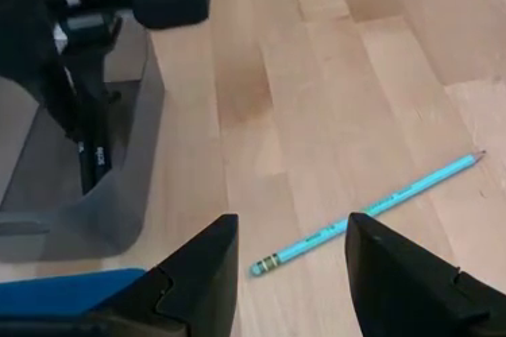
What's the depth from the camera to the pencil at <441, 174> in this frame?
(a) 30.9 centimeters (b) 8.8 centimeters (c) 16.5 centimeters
a
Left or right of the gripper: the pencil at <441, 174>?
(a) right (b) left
a
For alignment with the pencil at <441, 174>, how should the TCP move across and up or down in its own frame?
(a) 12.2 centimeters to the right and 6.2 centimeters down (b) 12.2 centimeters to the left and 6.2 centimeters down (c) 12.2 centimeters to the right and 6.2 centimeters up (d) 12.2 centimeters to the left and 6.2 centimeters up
a
